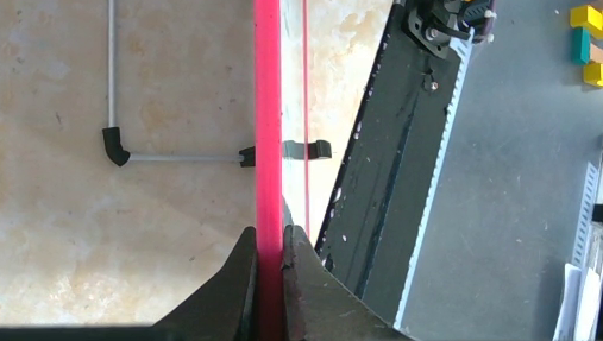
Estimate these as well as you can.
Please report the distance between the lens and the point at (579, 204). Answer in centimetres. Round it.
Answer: Approximately 78 centimetres.
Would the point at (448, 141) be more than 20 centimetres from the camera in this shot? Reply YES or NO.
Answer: YES
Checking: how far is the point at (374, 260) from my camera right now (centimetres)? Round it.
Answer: 48 centimetres.
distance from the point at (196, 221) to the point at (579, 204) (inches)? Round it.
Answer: approx 25 inches
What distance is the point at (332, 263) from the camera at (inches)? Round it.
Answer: Approximately 18 inches.
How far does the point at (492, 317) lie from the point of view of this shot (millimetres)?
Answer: Depth: 616 millimetres.
